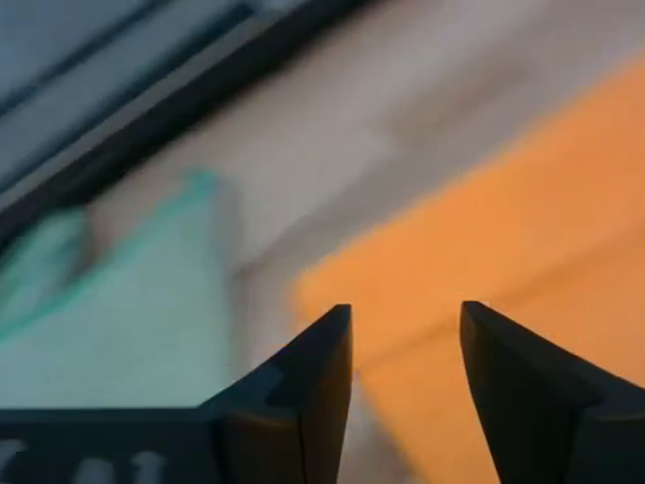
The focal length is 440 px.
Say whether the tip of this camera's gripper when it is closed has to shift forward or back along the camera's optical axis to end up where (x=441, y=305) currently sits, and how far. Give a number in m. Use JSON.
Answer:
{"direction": "forward", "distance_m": 0.096}

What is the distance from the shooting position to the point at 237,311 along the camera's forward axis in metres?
0.227

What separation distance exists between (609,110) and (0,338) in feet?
1.053

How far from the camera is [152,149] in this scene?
0.272 metres

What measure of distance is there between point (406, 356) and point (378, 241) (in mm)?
59

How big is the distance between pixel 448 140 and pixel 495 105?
0.111ft

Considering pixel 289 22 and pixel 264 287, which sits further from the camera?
pixel 289 22

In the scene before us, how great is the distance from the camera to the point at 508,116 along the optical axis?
9.01 inches

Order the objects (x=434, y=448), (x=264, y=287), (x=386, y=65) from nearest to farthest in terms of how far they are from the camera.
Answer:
1. (x=434, y=448)
2. (x=264, y=287)
3. (x=386, y=65)

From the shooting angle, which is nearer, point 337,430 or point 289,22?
point 337,430

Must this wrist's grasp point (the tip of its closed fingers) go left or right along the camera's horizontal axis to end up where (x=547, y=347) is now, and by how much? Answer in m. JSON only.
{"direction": "right", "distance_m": 0.020}

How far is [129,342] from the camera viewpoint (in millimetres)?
211

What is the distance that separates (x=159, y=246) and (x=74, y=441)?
0.628ft

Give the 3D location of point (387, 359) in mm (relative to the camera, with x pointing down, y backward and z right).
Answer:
(55, -201, 31)

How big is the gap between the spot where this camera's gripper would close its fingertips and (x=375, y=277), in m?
0.108

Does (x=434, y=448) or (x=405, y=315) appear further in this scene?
(x=405, y=315)

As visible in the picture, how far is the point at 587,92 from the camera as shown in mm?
223

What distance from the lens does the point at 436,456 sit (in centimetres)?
18.2

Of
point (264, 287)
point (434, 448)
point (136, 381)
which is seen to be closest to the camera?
point (434, 448)

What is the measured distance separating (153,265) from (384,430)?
13.3cm

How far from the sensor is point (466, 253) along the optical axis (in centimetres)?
20.9

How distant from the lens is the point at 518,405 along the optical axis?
0.234ft

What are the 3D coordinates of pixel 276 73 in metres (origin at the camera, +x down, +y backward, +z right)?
(-0.105, -0.275, -0.028)

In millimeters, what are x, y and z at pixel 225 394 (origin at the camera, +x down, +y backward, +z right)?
(22, -64, -14)

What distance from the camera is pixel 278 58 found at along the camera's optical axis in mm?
274

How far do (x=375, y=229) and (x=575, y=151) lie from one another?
11.2cm

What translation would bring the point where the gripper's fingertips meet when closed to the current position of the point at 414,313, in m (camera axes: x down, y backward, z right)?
(0.014, -0.097, 0.024)
